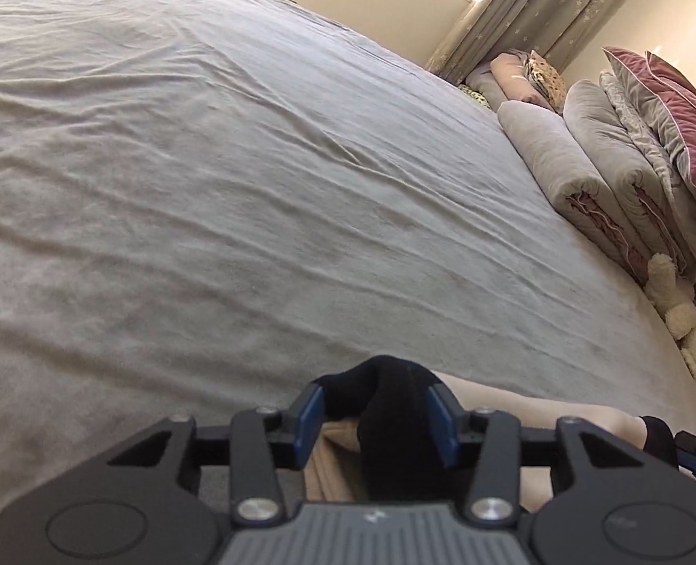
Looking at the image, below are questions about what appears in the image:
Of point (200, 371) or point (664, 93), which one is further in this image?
point (664, 93)

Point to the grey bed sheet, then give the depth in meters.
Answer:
(219, 190), 0.278 meters

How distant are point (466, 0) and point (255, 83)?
2.207m

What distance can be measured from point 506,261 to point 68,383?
44.7 cm

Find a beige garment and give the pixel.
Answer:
(562, 409)

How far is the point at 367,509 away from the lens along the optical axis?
6.0 centimetres

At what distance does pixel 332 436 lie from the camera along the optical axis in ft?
0.563

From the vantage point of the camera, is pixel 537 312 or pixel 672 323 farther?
pixel 672 323

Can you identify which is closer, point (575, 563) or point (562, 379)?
point (575, 563)

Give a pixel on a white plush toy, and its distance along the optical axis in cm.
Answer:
(688, 318), 65.7 cm

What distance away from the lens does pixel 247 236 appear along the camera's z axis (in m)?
0.259

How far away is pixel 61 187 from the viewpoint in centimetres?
20.2

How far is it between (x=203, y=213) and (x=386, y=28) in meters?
2.334

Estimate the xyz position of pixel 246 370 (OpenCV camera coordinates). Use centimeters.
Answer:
(-5.0, 4.3, 19.0)

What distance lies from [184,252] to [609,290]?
0.690 m

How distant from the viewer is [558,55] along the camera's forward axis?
1.997 m

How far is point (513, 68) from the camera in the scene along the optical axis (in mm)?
1772

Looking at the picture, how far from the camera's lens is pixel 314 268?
0.896 feet

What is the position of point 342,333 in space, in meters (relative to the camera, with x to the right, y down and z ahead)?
(-0.003, 0.031, 0.245)

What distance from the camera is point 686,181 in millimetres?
595
